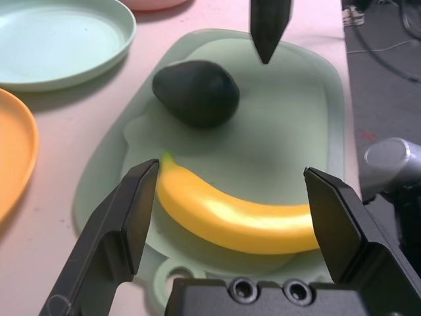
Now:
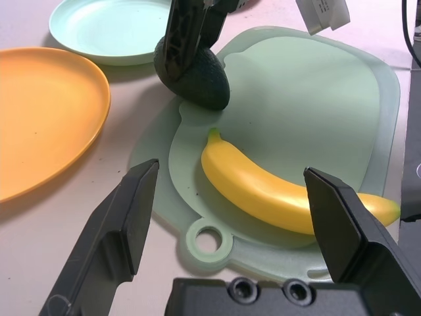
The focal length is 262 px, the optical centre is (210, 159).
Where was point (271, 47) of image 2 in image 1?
[213, 51]
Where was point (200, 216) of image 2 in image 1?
[167, 258]
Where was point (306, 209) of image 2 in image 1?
[278, 230]
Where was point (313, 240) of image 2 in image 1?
[288, 258]
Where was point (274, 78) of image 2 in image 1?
hidden
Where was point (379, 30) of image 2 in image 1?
[313, 25]
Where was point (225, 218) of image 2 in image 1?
[194, 253]
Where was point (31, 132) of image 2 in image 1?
out of view
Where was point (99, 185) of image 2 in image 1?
[39, 243]
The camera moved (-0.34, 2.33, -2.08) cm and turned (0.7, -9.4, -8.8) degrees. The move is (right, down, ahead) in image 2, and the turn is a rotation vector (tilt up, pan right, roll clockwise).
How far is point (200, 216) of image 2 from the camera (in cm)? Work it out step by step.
In image 1: (167, 258)
Lens distortion: small
With the camera's turn undone = (167, 258) rotated by (-0.7, 9.4, 8.8) degrees = (195, 255)
Disparity in y = 255 - 216 = 39 px
Pixels from centre = 255 - 159 = 96 px
Depth = (focal length × move down - pixels from centre × move ahead) / disparity = (262 × 2.33 - 96 × (-2.08)) / 39 = (610.46 - (-199.68)) / 39 = 810.14 / 39 = 20.8 cm
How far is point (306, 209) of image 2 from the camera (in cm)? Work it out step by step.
In image 1: (278, 230)
Lens distortion: small
With the camera's turn undone = (278, 230) rotated by (-0.7, 9.4, 8.8) degrees = (314, 251)
Disparity in y = 251 - 209 = 42 px
Pixels from centre = 251 - 159 = 92 px
Depth = (focal length × move down - pixels from centre × move ahead) / disparity = (262 × 2.33 - 92 × (-2.08)) / 42 = (610.46 - (-191.36)) / 42 = 801.82 / 42 = 19.1 cm
